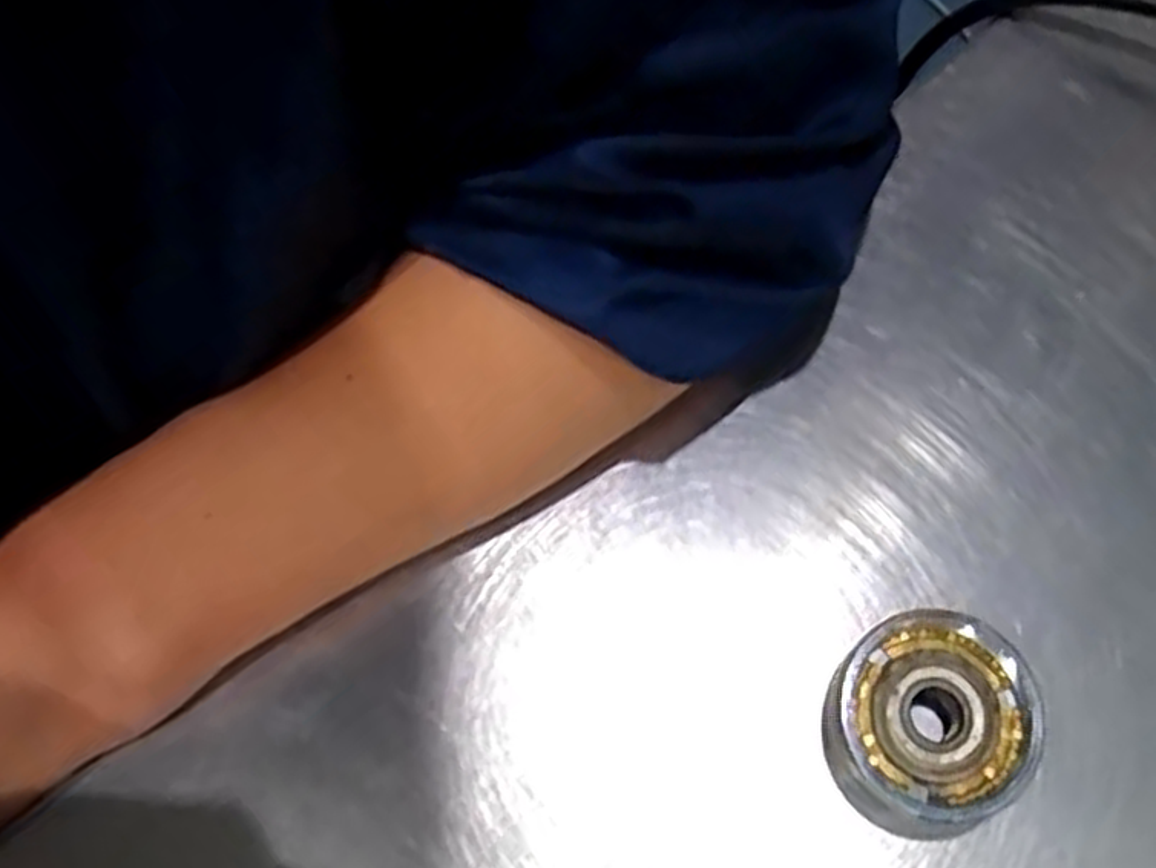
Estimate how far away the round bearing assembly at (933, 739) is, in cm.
26.7
